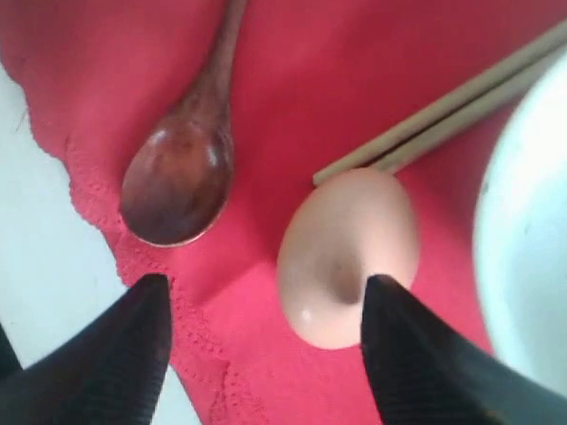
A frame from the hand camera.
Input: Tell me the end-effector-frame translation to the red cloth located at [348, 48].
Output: right: 1.2 inches, then up: 2.2 inches, then forward: 3.1 inches
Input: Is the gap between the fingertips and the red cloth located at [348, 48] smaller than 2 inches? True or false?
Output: false
